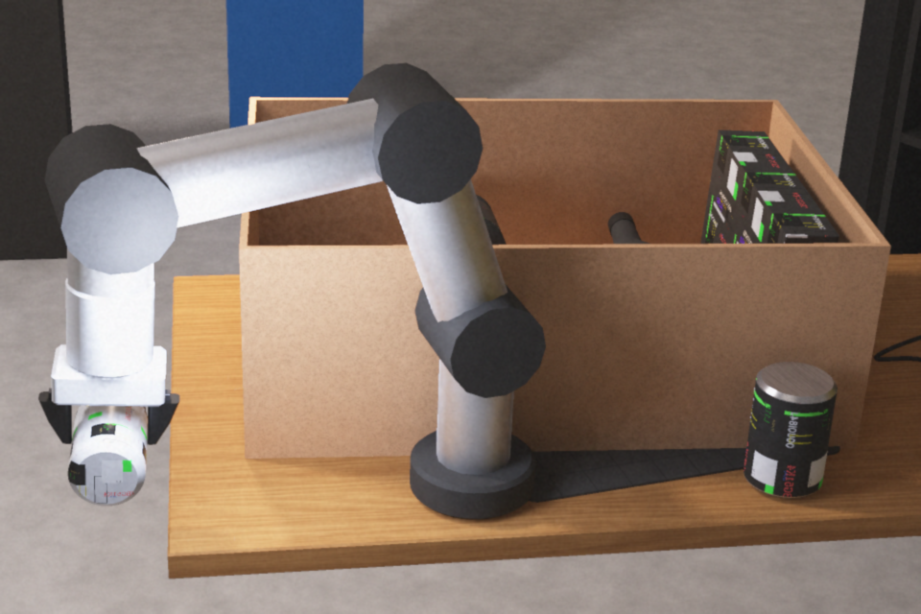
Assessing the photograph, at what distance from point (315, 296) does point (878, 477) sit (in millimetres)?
567

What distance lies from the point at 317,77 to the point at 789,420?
2600 mm

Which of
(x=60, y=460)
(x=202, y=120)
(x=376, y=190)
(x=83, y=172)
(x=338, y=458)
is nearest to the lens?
(x=83, y=172)

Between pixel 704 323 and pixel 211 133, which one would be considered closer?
pixel 211 133

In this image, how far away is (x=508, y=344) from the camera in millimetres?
1402

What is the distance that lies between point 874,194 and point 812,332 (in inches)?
66.19

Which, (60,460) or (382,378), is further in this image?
(60,460)

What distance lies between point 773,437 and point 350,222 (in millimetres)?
607

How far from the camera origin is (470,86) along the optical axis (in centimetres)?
465.3

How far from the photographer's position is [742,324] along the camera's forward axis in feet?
5.03

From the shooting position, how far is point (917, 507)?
4.978 feet

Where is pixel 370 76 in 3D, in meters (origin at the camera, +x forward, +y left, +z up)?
(1.343, 0.074, 0.191)

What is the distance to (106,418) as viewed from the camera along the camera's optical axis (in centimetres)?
134.0

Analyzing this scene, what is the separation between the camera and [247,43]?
12.622ft

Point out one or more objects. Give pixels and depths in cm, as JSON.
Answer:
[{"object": "can", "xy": [790, 430], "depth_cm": 148.1}]

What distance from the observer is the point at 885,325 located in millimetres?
1850

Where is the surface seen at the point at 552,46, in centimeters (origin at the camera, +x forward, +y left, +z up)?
(501.6, -28.3, 80.4)

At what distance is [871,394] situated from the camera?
1.71 meters
